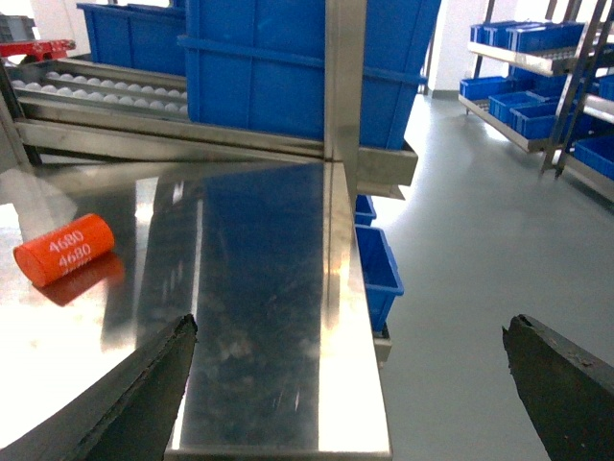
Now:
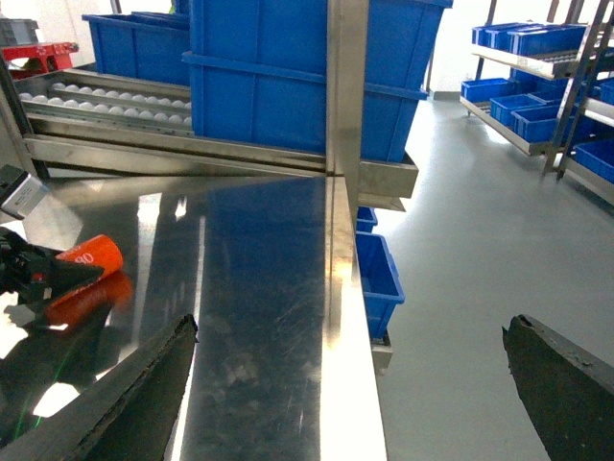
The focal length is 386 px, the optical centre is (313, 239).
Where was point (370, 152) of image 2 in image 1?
[369, 138]
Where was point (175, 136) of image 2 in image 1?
[170, 122]
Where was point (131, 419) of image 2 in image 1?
on the gripper
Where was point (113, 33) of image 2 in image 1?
[109, 22]
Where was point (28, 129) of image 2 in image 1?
[19, 113]
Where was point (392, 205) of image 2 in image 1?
[391, 193]
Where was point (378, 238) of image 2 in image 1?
[377, 231]
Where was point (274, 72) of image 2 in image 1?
[272, 56]
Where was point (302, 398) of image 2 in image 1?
[299, 374]
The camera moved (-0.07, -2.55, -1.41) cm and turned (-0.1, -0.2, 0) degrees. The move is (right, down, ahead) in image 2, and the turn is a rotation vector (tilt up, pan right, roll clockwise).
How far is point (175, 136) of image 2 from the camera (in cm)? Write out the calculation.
Match in image 1: (170, 122)
Lens distortion: small
Without the rotation = (170, 122) rotated by (0.1, 0.2, 0) degrees = (171, 121)
Disparity in y = 121 - 136 = -15 px
Pixels from centre = 121 - 239 = -118 px
Depth = (focal length × move down - pixels from centre × move ahead) / disparity = (386 × (-2.55) - (-118) × (-1.41)) / (-15) = (-984.3 - 166.38) / (-15) = -1150.68 / (-15) = 76.7 cm
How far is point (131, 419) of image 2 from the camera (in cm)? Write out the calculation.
Match in image 1: it moves with the camera, so can't triangulate
Estimated depth ≈ 7.6 cm
